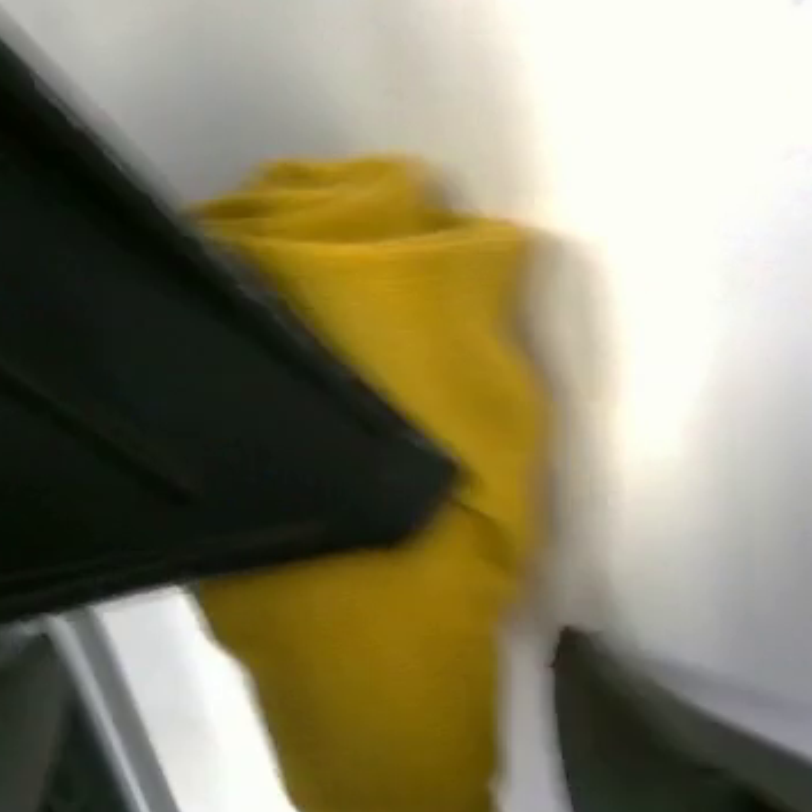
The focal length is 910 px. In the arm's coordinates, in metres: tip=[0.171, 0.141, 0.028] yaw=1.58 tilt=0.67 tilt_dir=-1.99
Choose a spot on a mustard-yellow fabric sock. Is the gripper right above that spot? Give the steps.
Mustard-yellow fabric sock: at (368, 650)
Where the gripper would land: (387, 578)
Error right in the picture ≈ 0.022 m, after correcting for the viewing angle (in raw pixels, the point is left of the landing spot)
Error up in the picture ≈ 0.023 m, after correcting for the viewing angle (in raw pixels, the point is below the landing spot)
Picture right, in the arm's axes = (cos(yaw), sin(yaw)) = (cos(1.58), sin(1.58)) = (-0.009, 1.000)
Picture up, in the arm's axes = (-sin(yaw), cos(yaw)) = (-1.000, -0.009)
Move = error right * picture right + error up * picture up = 0.022 * (-0.009, 1.000) + 0.023 * (-1.000, -0.009) = (-0.023, 0.022) m
Goal = tip + move = (0.171, 0.141) + (-0.023, 0.022) = (0.148, 0.163) m
Distance to move = sqrt((-0.023)^2 + 0.022^2) = 0.032 m
Lined up (within 0.02 m)? 0.032 >= 0.02, so no
